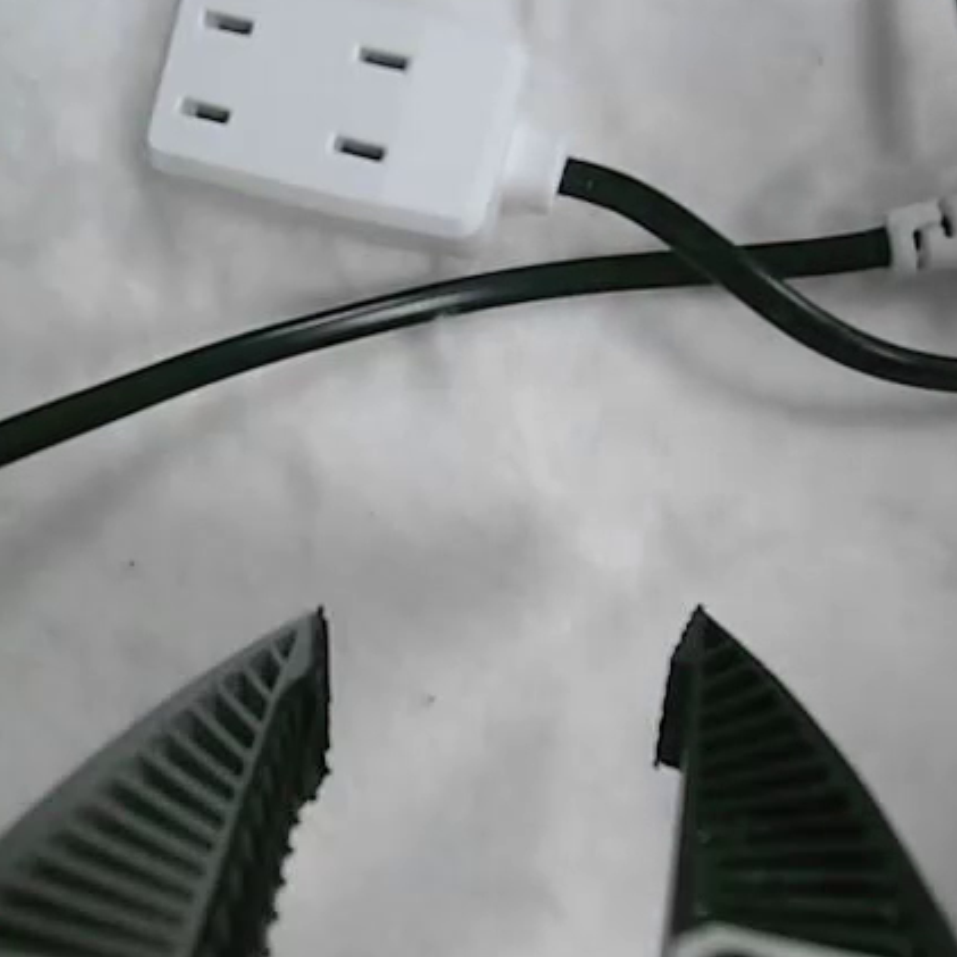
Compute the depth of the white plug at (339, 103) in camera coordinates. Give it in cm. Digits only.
13.3
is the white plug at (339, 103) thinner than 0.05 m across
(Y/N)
Y
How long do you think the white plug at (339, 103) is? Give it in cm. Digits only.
5.4
